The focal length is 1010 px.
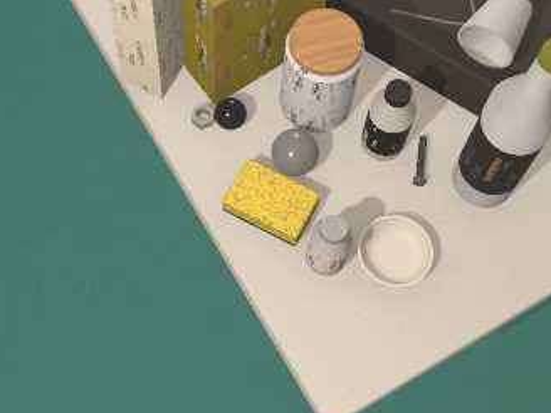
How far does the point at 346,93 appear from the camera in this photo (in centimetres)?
115.3

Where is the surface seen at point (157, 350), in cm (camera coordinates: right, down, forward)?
(-23.0, 27.9, 198.4)

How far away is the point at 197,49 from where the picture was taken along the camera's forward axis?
1.170 metres

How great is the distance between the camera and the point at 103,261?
204.6cm

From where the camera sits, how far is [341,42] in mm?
1106

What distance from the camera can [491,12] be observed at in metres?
1.227

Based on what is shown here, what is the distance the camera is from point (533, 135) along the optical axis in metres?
1.029

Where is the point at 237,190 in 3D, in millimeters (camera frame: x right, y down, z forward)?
(-43, -19, 1165)

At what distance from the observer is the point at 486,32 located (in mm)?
1284

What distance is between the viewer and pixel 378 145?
1187 millimetres

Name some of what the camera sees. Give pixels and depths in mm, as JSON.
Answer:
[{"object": "jar", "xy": [321, 69], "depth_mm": 1093}, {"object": "sponge", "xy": [271, 202], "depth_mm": 1162}, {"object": "ball", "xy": [294, 151], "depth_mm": 1161}]
